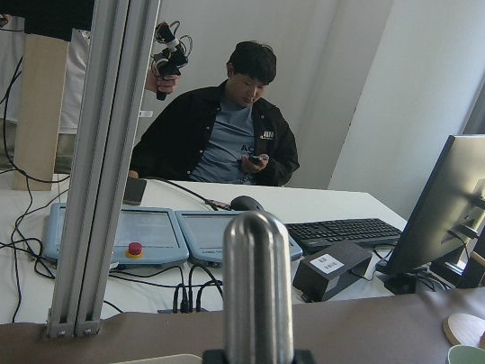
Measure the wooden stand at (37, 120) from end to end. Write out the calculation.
Physical size ≈ 35.4 cm
Edges: (32, 175), (47, 36)
Size in the image = √((47 − 32)² + (175 − 36)²) = 140 px
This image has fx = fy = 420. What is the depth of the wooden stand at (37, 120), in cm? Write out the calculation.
Distance = focal length × physical size / size in the image = 420 × 35.4 / 140 = 106.2 cm
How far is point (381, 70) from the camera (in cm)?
219.5
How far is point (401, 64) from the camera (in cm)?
223.2
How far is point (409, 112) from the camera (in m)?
2.406
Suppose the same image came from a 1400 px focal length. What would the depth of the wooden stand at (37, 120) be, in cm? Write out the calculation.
Distance = focal length × physical size / size in the image = 1400 × 35.4 / 140 = 354.0 cm
